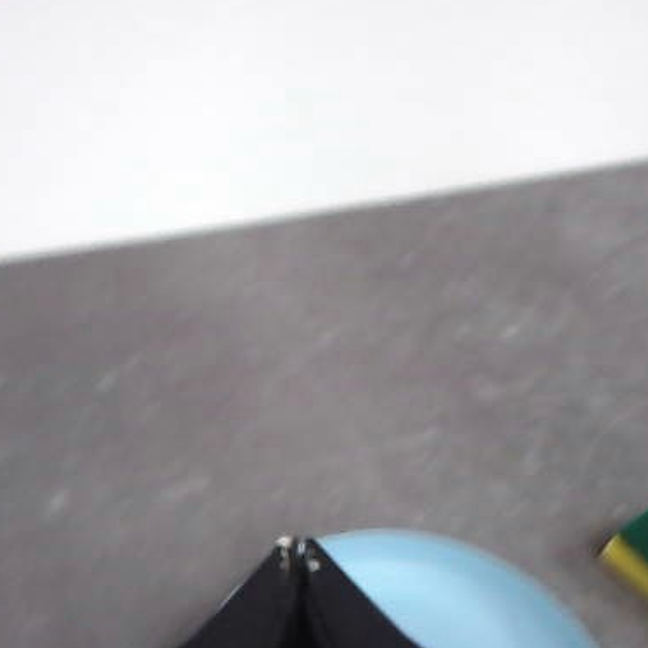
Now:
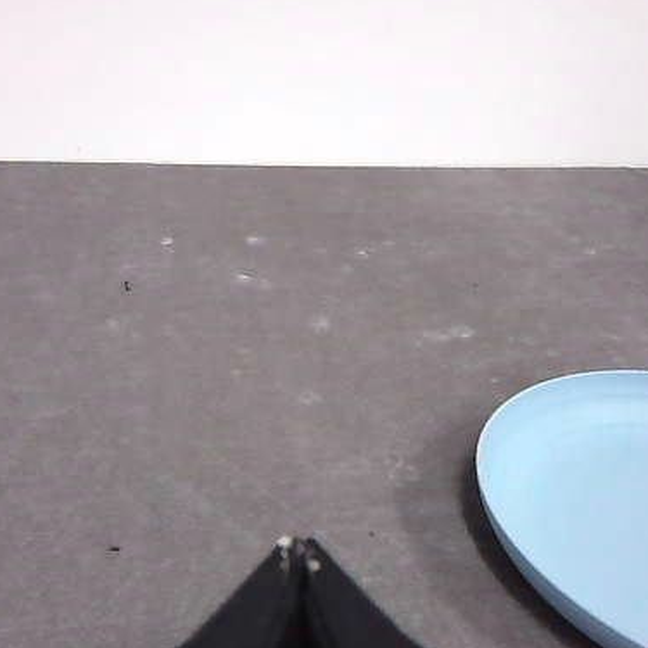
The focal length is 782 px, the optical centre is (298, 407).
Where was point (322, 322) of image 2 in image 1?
[58, 497]
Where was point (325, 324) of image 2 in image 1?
[62, 499]
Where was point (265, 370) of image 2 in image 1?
out of view
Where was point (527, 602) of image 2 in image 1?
out of view
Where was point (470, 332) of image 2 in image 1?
[205, 480]
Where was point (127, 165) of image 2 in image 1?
out of view
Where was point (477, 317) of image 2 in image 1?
[213, 455]
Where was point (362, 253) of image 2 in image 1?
[104, 382]
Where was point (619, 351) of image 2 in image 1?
[339, 477]
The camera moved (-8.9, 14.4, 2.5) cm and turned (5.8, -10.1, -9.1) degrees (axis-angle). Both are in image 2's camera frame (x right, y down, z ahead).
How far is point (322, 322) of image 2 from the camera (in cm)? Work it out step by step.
Same point in image 1: (58, 497)
Lens distortion: small
Corrected for the turn = (58, 497) rotated by (-5.8, 10.1, 9.1) degrees = (183, 545)
Disparity in y = 545 - 322 = 223 px
Pixels from centre = 545 - 407 = 138 px
Depth = (focal length * move down - pixels from centre * move ahead) / disparity = (782 * 14.4 - 138 * 2.5) / 223 = (11260.8 - 345) / 223 = 10915.8 / 223 = 48.9 cm
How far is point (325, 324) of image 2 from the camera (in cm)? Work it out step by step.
Same point in image 1: (62, 499)
Lens distortion: small
Corrected for the turn = (62, 499) rotated by (-5.8, 10.1, 9.1) degrees = (186, 548)
Disparity in y = 548 - 324 = 224 px
Pixels from centre = 548 - 407 = 141 px
Depth = (focal length * move down - pixels from centre * move ahead) / disparity = (782 * 14.4 - 141 * 2.5) / 224 = (11260.8 - 352.5) / 224 = 10908.3 / 224 = 48.7 cm
